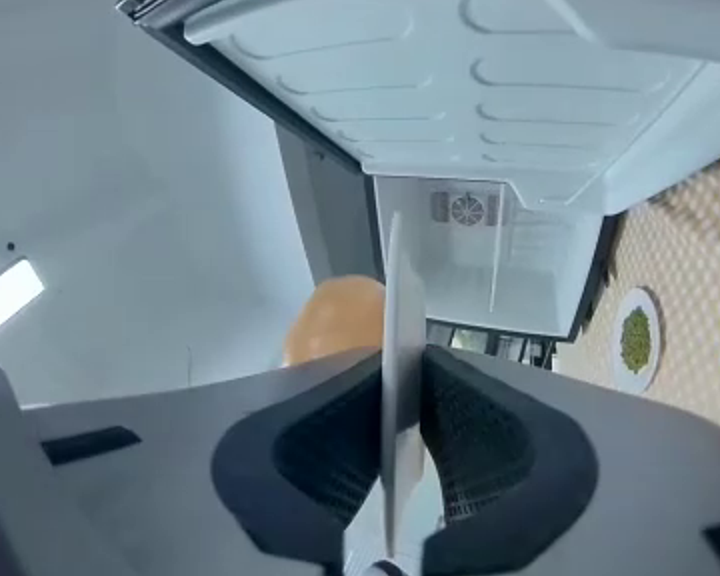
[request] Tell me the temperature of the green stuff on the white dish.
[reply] can't tell from the photo
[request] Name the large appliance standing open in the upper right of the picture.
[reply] a refrigerator
[request] The spot at pixel x=377, y=215 and the spot at pixel x=395, y=253: which is further from the camera? Use a full sentence.
[reply] Given the spot at pixel x=377, y=215 and the spot at pixel x=395, y=253, the farther one from the lens is the spot at pixel x=377, y=215.
[request] What's the depth of the point near x=337, y=319 in this frame? Use a full sentence.
[reply] In camera coordinates, the point near x=337, y=319 has a depth of 13.9 cm.
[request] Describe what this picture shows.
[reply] A gripper with black fingers holds a thin white object in front of an open refrigerator, with a rounded orange-tan shape behind it and a white dish of green stuff on a beige patterned surface to the right.
